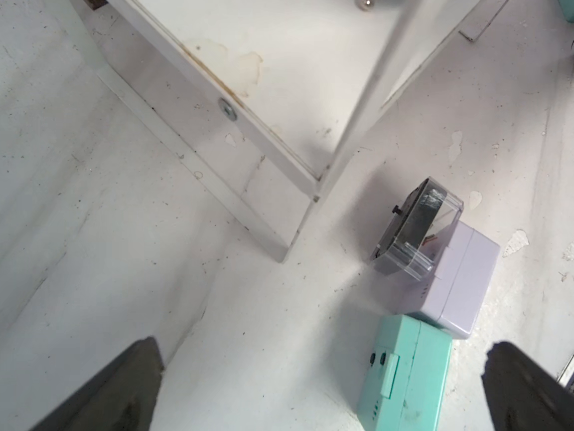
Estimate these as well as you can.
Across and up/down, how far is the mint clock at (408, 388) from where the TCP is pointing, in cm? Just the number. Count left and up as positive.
-4.2, -8.6
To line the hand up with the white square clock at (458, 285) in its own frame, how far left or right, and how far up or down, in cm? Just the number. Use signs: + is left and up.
-7.7, -5.8
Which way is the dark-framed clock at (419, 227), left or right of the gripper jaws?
right
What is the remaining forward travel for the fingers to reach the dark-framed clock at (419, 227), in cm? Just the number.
11.0
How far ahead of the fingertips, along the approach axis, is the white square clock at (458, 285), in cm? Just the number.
8.7
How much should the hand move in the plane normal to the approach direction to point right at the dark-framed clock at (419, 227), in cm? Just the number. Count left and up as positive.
-5.7, -3.6
